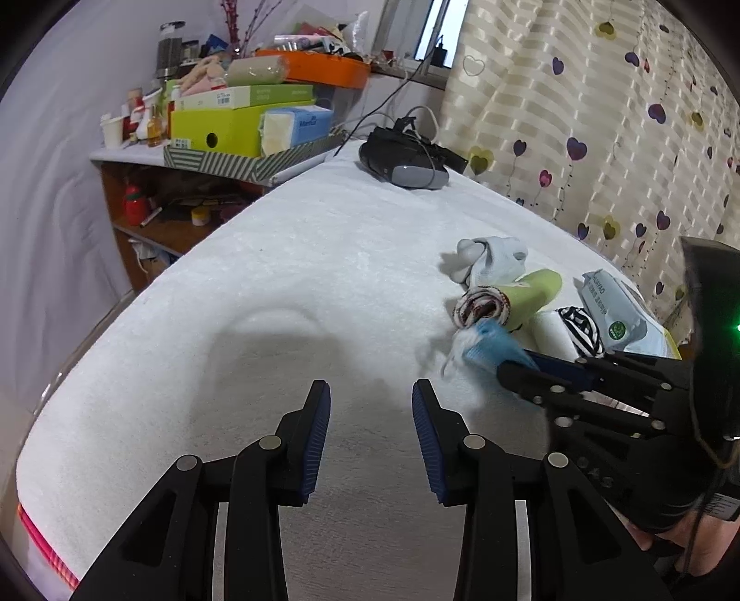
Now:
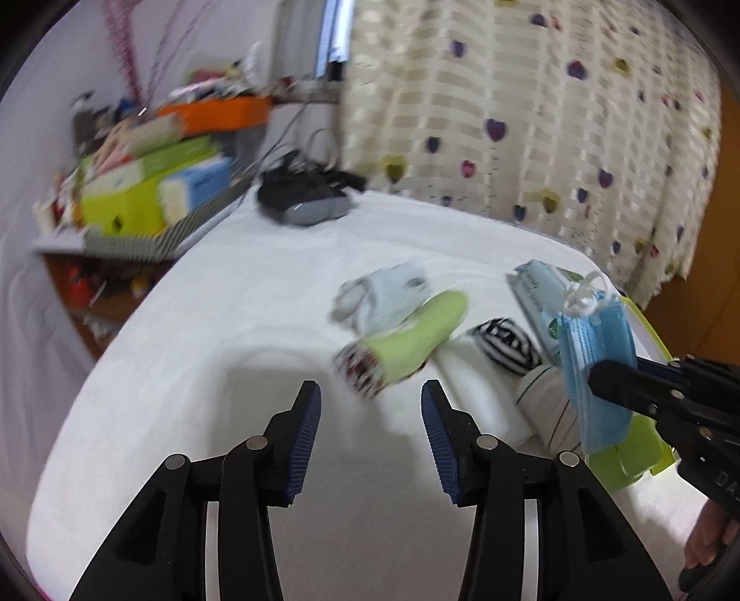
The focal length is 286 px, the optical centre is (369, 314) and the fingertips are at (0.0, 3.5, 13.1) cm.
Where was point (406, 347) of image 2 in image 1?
[525, 300]
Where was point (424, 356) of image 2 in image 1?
[527, 316]
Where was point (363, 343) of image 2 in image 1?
[492, 287]
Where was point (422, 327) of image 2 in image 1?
[534, 288]
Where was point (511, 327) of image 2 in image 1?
[586, 316]
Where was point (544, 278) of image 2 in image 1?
[610, 286]
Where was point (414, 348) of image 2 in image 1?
[528, 303]
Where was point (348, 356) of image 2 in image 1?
[473, 298]
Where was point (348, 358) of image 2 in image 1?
[471, 299]
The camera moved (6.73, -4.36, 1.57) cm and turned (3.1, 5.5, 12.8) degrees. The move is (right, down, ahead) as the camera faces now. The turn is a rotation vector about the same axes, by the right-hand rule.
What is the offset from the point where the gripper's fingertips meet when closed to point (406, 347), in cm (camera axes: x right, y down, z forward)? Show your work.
Match in image 1: (525, 300)
Lens distortion: too large to triangulate
Depth ≈ 17.8 cm
Right of the camera = (x − centre x) × depth ÷ focal length = (406 − 369) × 17.8 ÷ 286 = 2.3 cm
Down from the camera = (y − centre y) × depth ÷ focal length = (347 − 314) × 17.8 ÷ 286 = 2.1 cm
Offset = (right, down, depth) − fingertips = (2.3, 2.1, 17.8) − (0.0, 3.5, 13.1) = (2.3, -1.4, 4.7) cm
Between the fingers? no
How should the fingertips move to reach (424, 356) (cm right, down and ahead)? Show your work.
Match in image 1: (527, 316)
Lens distortion: too large to triangulate
Depth ≈ 18.7 cm
Right of the camera = (x − centre x) × depth ÷ focal length = (424 − 369) × 18.7 ÷ 286 = 3.6 cm
Down from the camera = (y − centre y) × depth ÷ focal length = (356 − 314) × 18.7 ÷ 286 = 2.7 cm
Offset = (right, down, depth) − fingertips = (3.6, 2.7, 18.7) − (0.0, 3.5, 13.1) = (3.6, -0.8, 5.6) cm
Between the fingers? no
